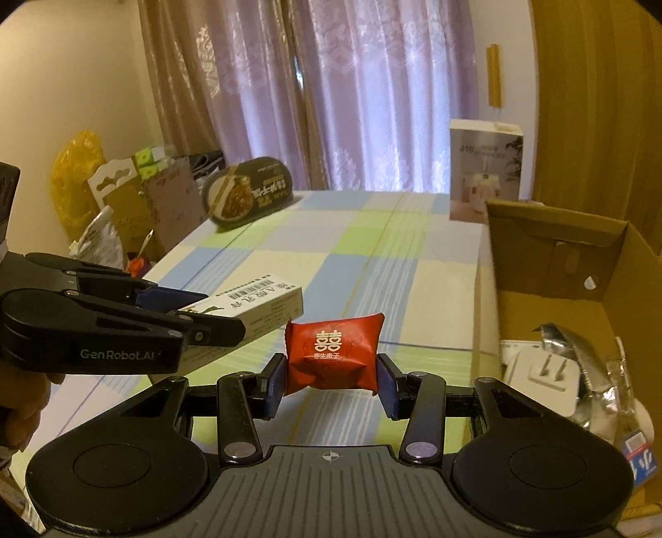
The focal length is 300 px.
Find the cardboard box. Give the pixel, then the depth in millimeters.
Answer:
(550, 264), 317 millimeters

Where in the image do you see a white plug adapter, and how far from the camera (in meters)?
[541, 372], 0.167 meters

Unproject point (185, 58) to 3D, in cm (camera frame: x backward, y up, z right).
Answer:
(-118.2, 122.6, -76.5)

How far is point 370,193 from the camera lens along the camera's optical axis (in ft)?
2.21

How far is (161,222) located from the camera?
40.67 inches

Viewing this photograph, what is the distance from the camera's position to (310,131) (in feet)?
4.15

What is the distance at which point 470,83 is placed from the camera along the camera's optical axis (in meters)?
1.00

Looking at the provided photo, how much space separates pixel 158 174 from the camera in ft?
3.34

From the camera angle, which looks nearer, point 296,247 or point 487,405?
point 487,405

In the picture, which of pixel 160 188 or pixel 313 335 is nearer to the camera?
pixel 313 335

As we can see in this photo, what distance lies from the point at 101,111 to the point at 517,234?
5.995 feet

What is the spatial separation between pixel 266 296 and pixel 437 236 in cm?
37.5

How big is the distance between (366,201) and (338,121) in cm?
83.2

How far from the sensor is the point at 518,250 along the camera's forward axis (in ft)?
1.08

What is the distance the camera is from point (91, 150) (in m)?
1.04

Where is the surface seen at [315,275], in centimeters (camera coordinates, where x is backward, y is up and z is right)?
(-45.4, 1.9, -2.0)

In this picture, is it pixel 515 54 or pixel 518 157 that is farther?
pixel 515 54

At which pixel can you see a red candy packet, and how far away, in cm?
(333, 352), 13.9 cm

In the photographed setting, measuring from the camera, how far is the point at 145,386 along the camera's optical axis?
317mm

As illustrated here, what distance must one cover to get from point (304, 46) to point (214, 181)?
1.00 m
